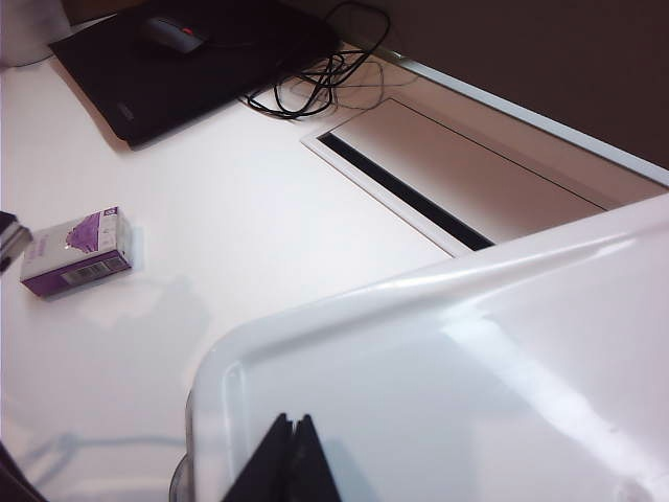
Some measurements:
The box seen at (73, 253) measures 0.050 meters across.
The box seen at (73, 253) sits 0.354 meters from the camera.
